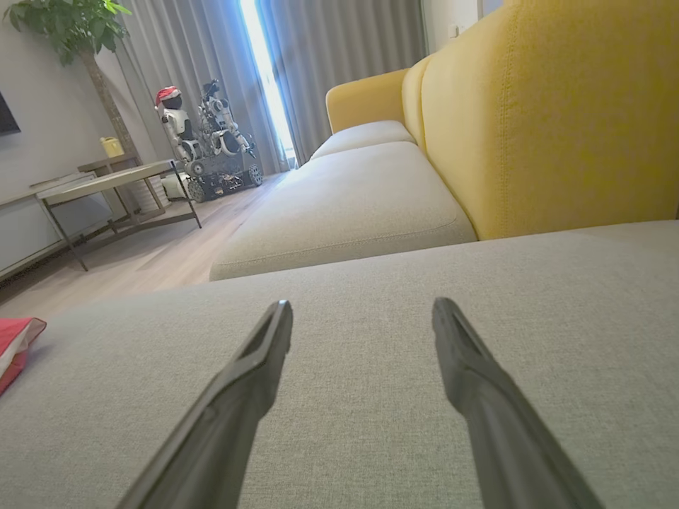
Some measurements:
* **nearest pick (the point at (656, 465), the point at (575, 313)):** the point at (656, 465)
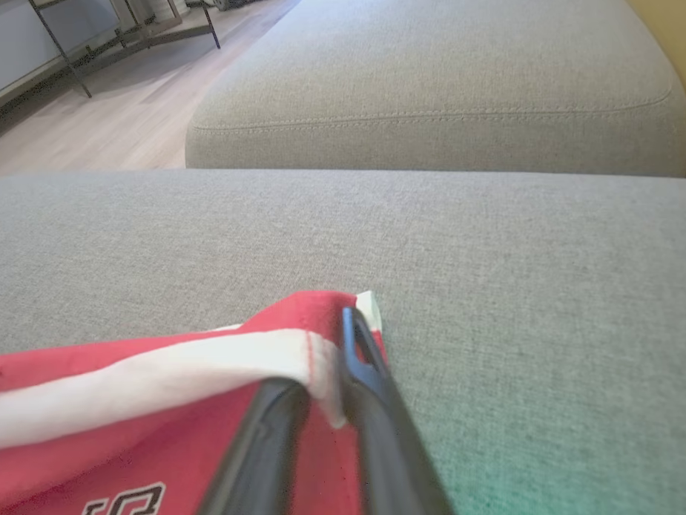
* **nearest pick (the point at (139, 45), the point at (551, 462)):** the point at (551, 462)
